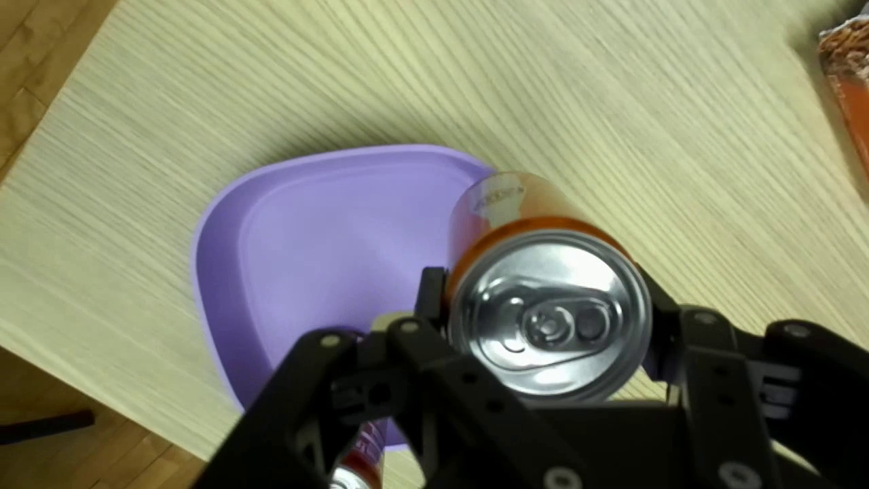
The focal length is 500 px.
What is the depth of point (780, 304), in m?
0.317
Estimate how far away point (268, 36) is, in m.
0.249
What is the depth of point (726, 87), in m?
0.269
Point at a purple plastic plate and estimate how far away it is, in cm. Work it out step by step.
Position in the image: (321, 235)
Opposite edges: (200, 318), (470, 157)
Apparent size = sqrt((470 - 200)^2 + (318 - 157)^2) = 314 px
True size ≈ 16.7 cm
Depth = focal length * true size / apparent size = 500 * 16.7 / 314 = 26.6 cm
